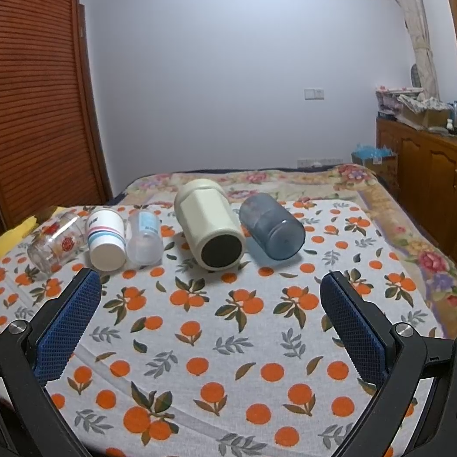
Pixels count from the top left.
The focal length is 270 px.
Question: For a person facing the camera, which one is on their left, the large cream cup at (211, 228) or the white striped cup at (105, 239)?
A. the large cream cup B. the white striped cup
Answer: A

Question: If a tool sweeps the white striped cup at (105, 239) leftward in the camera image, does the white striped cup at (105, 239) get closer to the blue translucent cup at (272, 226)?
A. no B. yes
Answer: A

